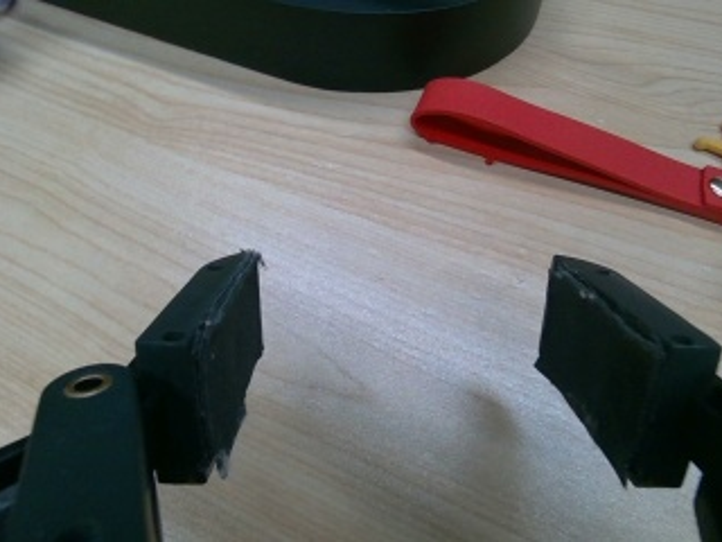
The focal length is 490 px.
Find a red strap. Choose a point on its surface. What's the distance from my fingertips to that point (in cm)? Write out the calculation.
Where the fingertips would meet: pixel (401, 299), depth: about 11.2 cm
Red strap: pixel (470, 118), depth: about 15.3 cm
Forward = object depth - fingertip depth = 15.3 - 11.2 = 4.1 cm
Right of the fingertips: about 2.5 cm
Down from the fingertips: about -5.4 cm
Straight-line distance = sqrt(forward^2 + right^2 + down^2) = sqrt(4.1^2 + 2.5^2 + (-5.4)^2) = 7.2 cm
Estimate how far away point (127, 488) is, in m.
0.05
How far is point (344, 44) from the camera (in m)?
0.16
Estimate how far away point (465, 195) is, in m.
0.15
